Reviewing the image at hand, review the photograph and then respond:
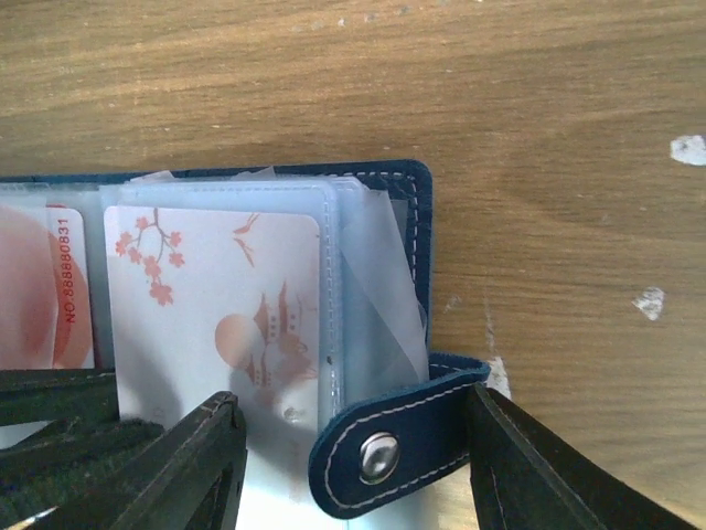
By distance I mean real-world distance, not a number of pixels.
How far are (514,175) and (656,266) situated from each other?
0.04 metres

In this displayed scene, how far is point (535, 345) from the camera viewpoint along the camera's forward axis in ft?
0.32

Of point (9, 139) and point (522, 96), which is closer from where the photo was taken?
point (522, 96)

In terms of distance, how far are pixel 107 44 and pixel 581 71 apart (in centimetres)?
11.0

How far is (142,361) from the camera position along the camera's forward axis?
0.10m

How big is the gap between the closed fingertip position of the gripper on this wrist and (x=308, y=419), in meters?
0.01

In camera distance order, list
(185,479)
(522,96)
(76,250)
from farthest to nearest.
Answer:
(76,250)
(522,96)
(185,479)

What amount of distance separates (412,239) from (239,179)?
0.137ft

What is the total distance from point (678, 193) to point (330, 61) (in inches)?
3.05

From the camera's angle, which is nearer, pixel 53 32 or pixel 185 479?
pixel 185 479

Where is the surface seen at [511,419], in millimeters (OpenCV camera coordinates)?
(28, 27, 77)

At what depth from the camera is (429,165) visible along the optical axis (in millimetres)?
95

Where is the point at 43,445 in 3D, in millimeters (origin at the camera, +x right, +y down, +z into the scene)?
(-59, 34, 81)

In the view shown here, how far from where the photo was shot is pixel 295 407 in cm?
9.0

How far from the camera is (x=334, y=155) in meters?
0.10

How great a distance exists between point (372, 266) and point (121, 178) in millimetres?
70

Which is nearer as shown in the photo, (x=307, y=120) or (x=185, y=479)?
(x=185, y=479)

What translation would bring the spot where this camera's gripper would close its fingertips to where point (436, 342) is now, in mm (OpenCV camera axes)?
(18, -15, 5)

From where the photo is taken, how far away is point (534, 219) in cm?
9.2

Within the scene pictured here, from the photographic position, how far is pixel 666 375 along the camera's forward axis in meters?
0.09

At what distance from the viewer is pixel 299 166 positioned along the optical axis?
10.1cm

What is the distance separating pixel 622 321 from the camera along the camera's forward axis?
9.1 cm

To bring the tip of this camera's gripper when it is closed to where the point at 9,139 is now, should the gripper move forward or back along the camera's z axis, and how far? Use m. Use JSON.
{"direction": "forward", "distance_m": 0.021}

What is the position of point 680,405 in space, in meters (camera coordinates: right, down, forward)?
(0.070, 0.030, 0.091)

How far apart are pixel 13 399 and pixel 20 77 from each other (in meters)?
0.08

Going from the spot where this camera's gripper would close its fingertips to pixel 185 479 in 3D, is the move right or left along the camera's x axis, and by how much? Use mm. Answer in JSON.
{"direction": "left", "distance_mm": 27}

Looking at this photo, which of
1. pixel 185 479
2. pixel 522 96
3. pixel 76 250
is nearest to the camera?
pixel 185 479
